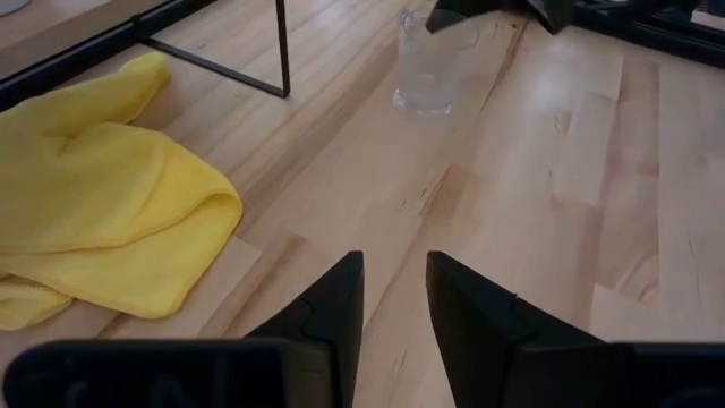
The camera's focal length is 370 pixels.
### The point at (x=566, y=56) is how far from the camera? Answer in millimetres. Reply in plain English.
Its depth is about 488 mm.

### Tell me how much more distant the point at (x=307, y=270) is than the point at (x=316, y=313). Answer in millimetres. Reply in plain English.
The point at (x=307, y=270) sits 196 mm further back.

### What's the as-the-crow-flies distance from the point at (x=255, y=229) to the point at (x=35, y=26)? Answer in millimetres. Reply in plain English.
~165 mm

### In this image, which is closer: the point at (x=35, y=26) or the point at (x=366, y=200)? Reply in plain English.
The point at (x=35, y=26) is closer.

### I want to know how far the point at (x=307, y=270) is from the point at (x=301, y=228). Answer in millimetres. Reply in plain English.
Looks like 37 mm.

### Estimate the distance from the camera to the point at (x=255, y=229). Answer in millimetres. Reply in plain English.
About 280 mm.

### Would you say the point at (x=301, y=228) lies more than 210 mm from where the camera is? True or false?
true

